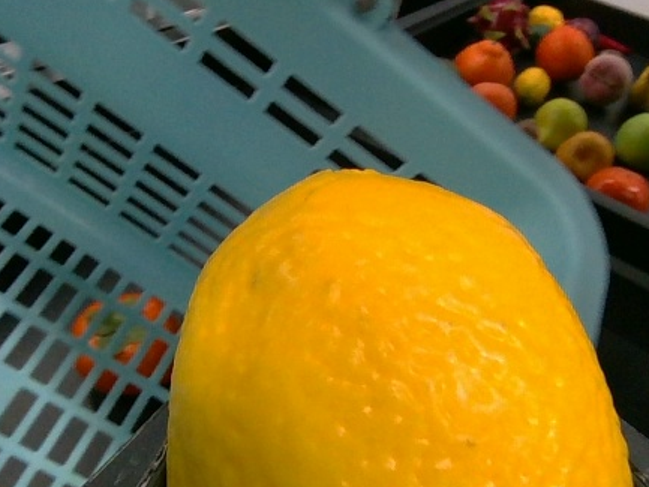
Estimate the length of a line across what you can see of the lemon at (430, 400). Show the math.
Real span: about 5.3 cm
Edges: (171, 400), (610, 400)
Span in pixels = 610 - 171 = 439 px
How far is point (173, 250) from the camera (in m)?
0.316
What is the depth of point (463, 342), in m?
0.064
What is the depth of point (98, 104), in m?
0.254
